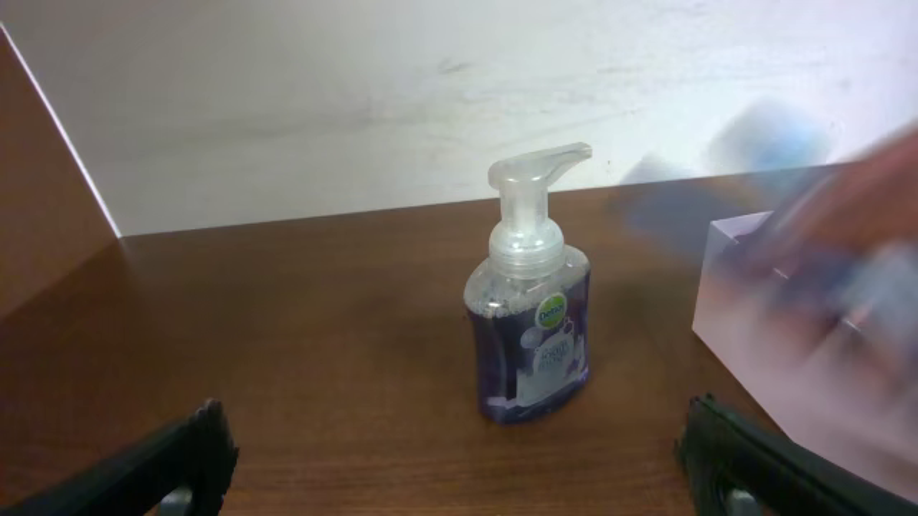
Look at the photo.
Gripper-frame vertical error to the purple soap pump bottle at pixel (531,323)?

3.0 in down

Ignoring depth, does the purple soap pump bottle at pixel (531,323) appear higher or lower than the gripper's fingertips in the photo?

Higher

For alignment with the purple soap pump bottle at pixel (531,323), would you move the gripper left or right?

Right

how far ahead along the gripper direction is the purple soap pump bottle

5.9 in

